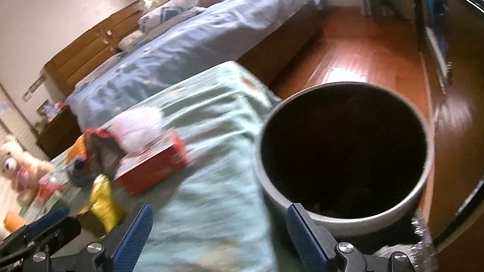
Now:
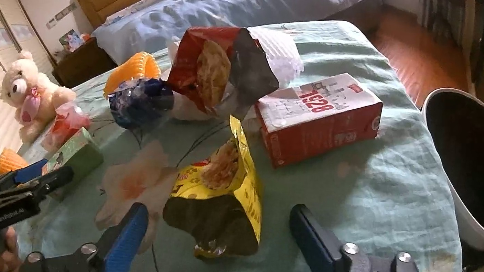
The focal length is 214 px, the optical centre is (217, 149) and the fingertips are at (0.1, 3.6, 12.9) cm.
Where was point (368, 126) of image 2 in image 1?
[170, 162]
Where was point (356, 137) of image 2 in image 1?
[171, 169]
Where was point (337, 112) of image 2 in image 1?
[146, 160]
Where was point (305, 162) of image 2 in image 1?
[148, 190]
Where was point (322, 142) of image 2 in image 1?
[149, 178]
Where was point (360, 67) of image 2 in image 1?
[206, 110]
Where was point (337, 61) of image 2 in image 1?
[192, 111]
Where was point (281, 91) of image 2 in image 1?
[133, 153]
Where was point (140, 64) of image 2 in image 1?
[81, 145]
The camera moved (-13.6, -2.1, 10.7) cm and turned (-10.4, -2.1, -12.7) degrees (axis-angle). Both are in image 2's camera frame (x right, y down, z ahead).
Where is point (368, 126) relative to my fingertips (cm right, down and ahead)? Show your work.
Same point in image 1: (170, 162)
Lens distortion: too large to triangulate
Depth ≈ 11.7 cm
Right of the camera ≈ 10.2 cm
Down from the camera ≈ -1.5 cm
From the fingertips = (right, down, depth) - fingertips = (10.2, -1.5, 11.7) - (0.1, 3.6, 12.9) = (10.1, -5.1, -1.2) cm
Would the fingertips close on that exact spot? no
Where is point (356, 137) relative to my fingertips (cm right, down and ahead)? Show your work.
Same point in image 1: (171, 169)
Lens distortion: too large to triangulate
Depth ≈ 12.3 cm
Right of the camera ≈ 9.5 cm
Down from the camera ≈ -0.8 cm
From the fingertips = (right, down, depth) - fingertips = (9.5, -0.8, 12.3) - (0.1, 3.6, 12.9) = (9.4, -4.4, -0.6) cm
Would the fingertips close on that exact spot? no
